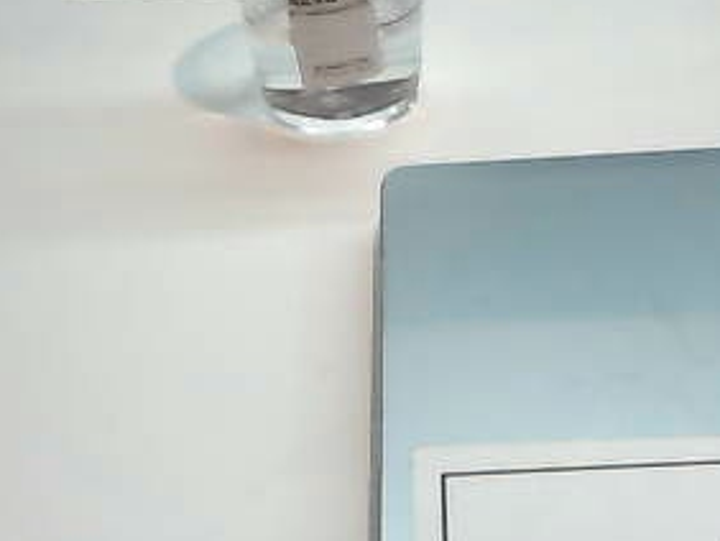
Input: what is distance of the surface at [80, 111] to the camera
Measure in cm. Answer in JSON.
Output: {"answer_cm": 48.1}
Input: Depth reading at the surface at [358, 394], in cm? Answer in JSON.
Output: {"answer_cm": 32.8}
Input: Any idea how far the surface at [80, 111] is from the surface at [453, 450], in cm? Answer in JSON.
Output: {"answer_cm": 26.4}
Input: Find the depth of the surface at [453, 330]. Measure in cm. Answer in JSON.
Output: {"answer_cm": 32.0}
Input: Straight-line distance, the surface at [453, 330] to the surface at [310, 185], in cm? Answer in JSON.
Output: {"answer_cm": 12.0}
Input: Is it more than 47 cm from the camera to the surface at [231, 312]? Answer in JSON.
Output: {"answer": false}
Input: If you measured straight from the surface at [231, 312] to the surface at [358, 394] with a ruler, what would you get, in cm? Answer in JSON.
Output: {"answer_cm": 5.7}
